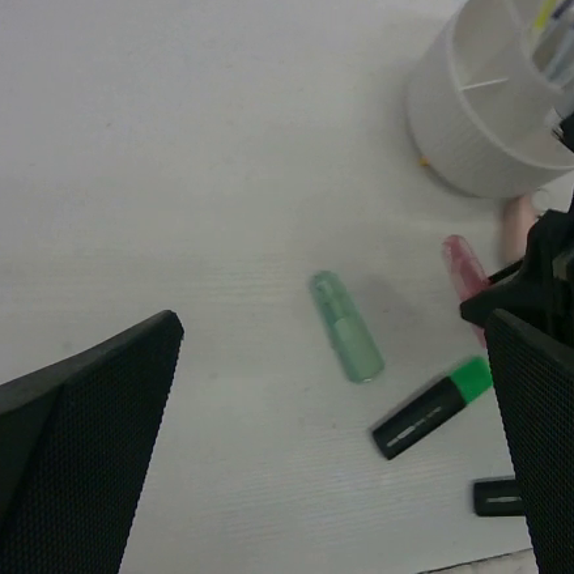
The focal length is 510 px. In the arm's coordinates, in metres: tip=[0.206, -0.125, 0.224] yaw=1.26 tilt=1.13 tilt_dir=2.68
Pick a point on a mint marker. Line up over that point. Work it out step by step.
Mint marker: pixel (347, 327)
Spot straight below the gripper: (244, 381)
Gap right in the picture ≈ 0.070 m
Gap up in the picture ≈ 0.038 m
Picture right, in the arm's axes = (cos(yaw), sin(yaw)) = (cos(1.26), sin(1.26)) = (0.306, 0.952)
Picture up, in the arm's axes = (-sin(yaw), cos(yaw)) = (-0.952, 0.306)
Move = gap right * picture right + gap up * picture up = 0.070 * (0.306, 0.952) + 0.038 * (-0.952, 0.306) = (-0.015, 0.078) m
Target = tip + move = (0.206, -0.125) + (-0.015, 0.078) = (0.191, -0.047) m
Distance to move = sqrt((-0.015)^2 + 0.078^2) = 0.079 m
Lined up before the move (within 0.02 m)? 0.079 >= 0.02, so no
